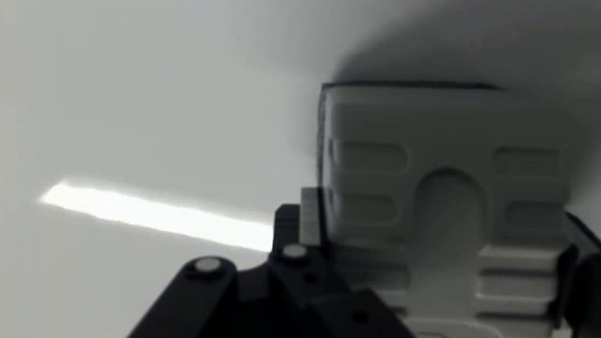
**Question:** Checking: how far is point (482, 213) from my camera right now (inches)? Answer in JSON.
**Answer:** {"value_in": 5.9}

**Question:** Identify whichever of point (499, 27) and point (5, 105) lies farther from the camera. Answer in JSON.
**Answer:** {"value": "point (5, 105)"}

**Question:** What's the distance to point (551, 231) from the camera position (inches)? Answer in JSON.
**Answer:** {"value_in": 5.8}

